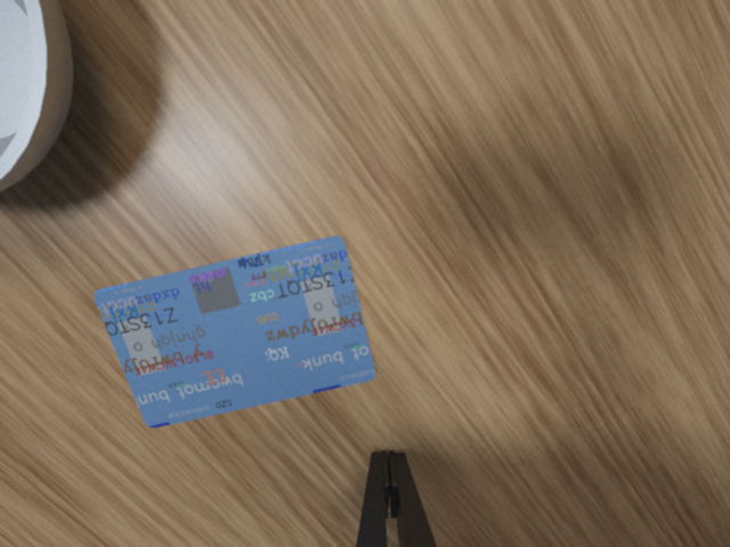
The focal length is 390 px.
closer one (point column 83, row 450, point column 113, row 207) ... point column 113, row 207
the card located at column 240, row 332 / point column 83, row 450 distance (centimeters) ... 7.7
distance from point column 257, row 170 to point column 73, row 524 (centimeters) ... 15.6
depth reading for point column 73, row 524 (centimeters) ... 15.2
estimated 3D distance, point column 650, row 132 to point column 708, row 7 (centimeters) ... 3.7
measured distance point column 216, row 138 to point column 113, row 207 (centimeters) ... 4.0
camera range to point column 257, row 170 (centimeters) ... 12.3
